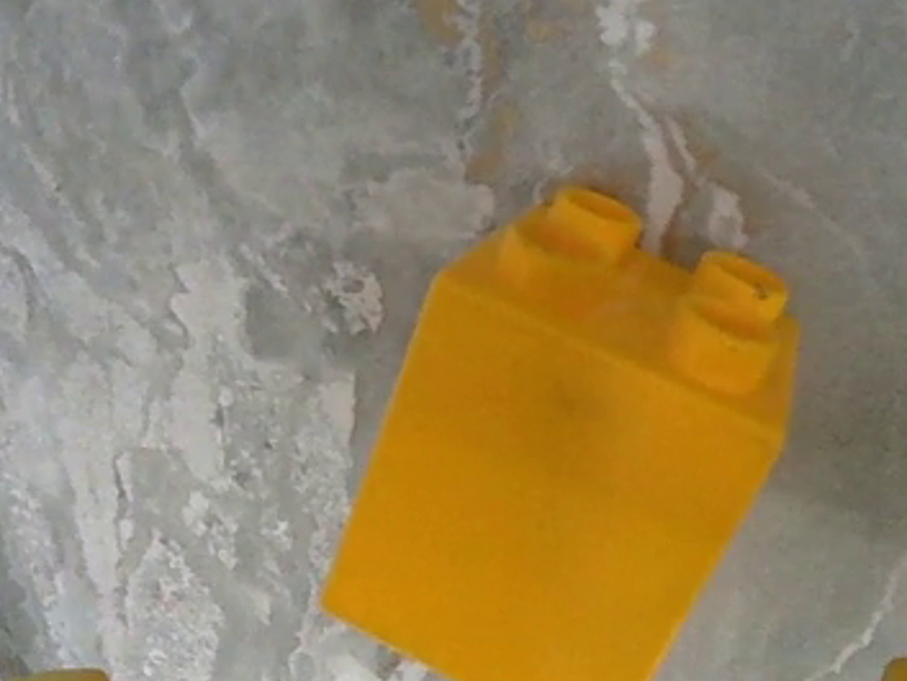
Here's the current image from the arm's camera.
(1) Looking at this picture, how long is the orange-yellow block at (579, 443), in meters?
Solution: My estimate is 0.047 m.
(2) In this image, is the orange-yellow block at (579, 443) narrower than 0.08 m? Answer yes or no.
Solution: Yes
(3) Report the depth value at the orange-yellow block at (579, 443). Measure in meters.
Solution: Roughly 0.088 m.
